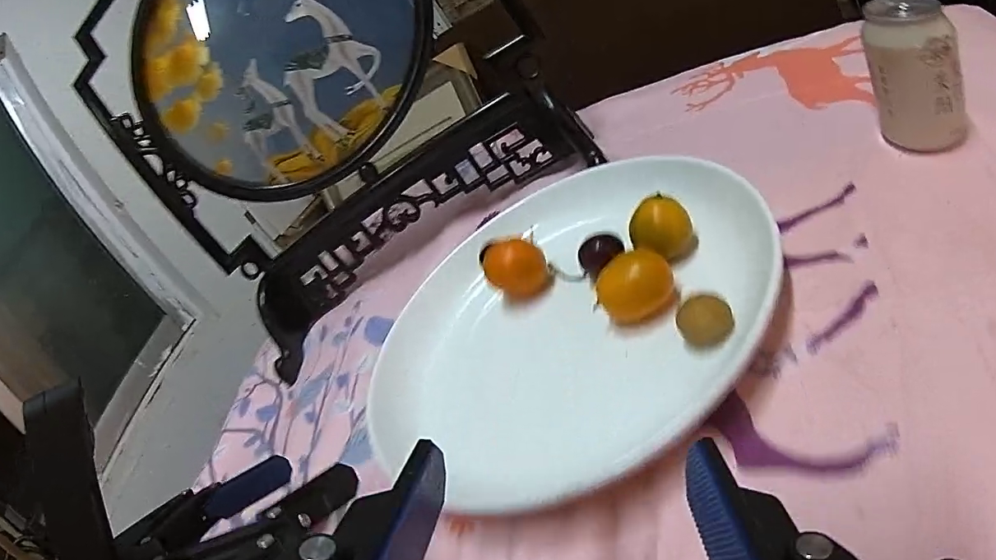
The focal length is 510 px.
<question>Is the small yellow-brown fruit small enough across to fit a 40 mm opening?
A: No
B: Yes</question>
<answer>B: Yes</answer>
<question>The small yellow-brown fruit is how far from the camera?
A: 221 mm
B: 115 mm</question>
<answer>A: 221 mm</answer>
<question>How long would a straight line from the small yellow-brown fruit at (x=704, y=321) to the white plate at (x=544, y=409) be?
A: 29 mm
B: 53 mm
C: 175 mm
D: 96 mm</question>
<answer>D: 96 mm</answer>
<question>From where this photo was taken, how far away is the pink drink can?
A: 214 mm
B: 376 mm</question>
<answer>A: 214 mm</answer>
